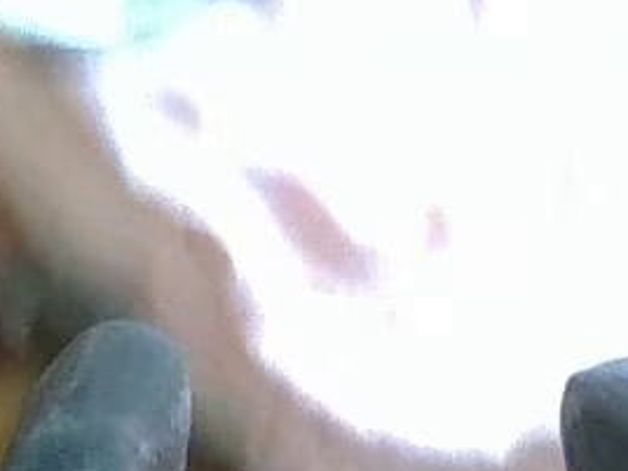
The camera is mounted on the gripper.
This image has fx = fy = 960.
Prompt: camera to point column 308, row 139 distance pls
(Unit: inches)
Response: 9.9 inches

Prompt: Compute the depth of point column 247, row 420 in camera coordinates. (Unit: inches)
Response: 11.4 inches

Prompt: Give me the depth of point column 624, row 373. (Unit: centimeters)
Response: 9.4 centimeters

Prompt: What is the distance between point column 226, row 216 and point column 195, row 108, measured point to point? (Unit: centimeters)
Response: 2.9 centimeters

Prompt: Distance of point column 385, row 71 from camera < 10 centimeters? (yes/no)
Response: No

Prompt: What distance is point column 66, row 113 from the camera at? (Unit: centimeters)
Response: 24.0 centimeters

